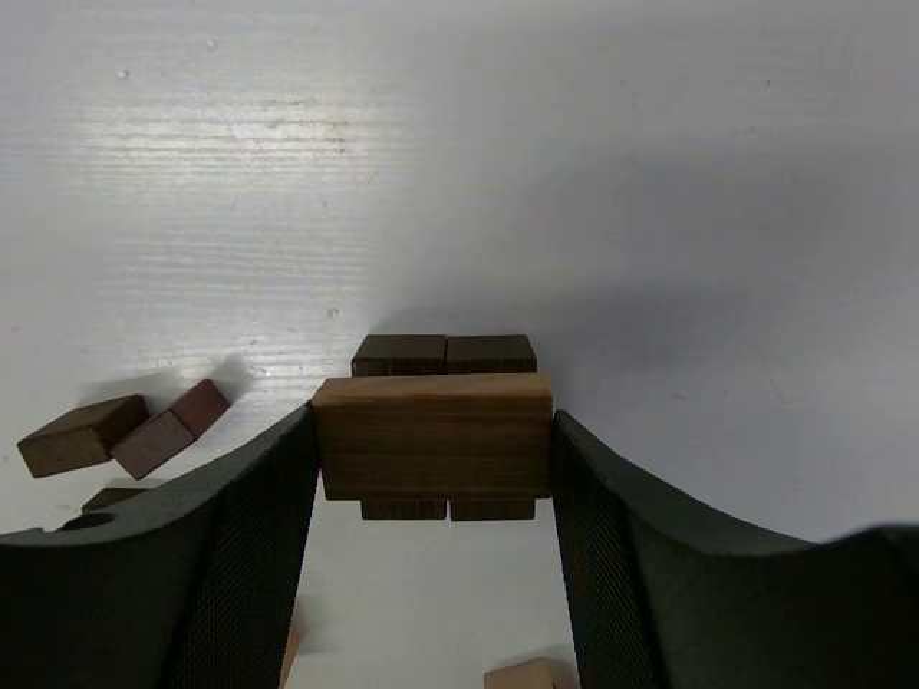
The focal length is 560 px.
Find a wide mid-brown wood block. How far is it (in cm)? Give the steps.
Position in the image: (412, 437)
Edge pixels: (431, 377), (434, 499)
Size in the image = sqrt((434 - 431)^2 + (499 - 377)^2) = 122 px
True size: about 3.2 cm
Depth = focal length * true size / size in the image = 560 * 3.2 / 122 = 14.7 cm
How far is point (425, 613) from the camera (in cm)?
24.1
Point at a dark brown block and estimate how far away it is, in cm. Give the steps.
Position in the image: (384, 355)
Edge pixels: (355, 355), (444, 355)
Size in the image = 444 - 355 = 89 px
True size: about 2.9 cm
Depth = focal length * true size / size in the image = 560 * 2.9 / 89 = 18.2 cm
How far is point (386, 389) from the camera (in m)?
0.145
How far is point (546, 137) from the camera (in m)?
0.186
